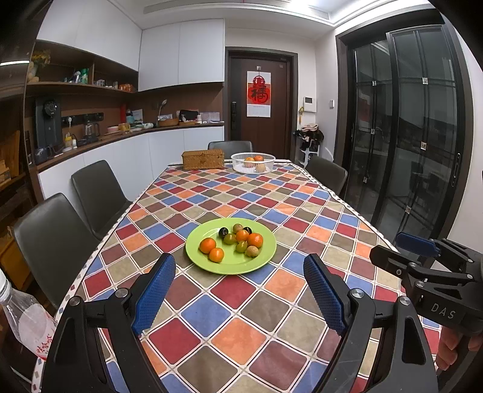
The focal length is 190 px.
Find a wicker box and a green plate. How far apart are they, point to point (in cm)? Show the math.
Wicker box: pixel (196, 158), depth ≈ 106.5 cm
Green plate: pixel (235, 262), depth ≈ 40.3 cm
Difference in the image plane ≈ 47.3 cm
Depth difference = 106.5 - 40.3 = 66.2 cm
Straight-line distance = sqrt(difference in the image plane^2 + depth difference^2) = sqrt(47.3^2 + 66.2^2) = 81.4 cm
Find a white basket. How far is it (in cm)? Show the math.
Position in the image: (242, 165)
Edges: (232, 162), (273, 163)
Span in the image = sqrt((273 - 232)^2 + (163 - 162)^2) = 41 px
Real span ≈ 23.2 cm
Distance from the camera = focal length * real span / span in the image = 190 * 23.2 / 41 = 107.5 cm
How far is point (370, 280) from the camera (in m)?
0.326
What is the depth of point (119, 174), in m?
1.278
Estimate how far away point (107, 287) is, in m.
0.306
